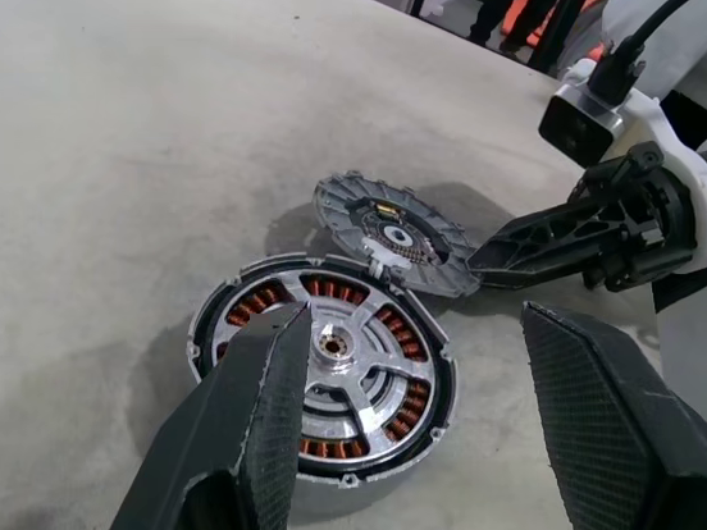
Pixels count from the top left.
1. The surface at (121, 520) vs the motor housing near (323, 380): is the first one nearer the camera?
Yes.
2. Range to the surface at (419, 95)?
0.348 m.
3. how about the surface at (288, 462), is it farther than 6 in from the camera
No.
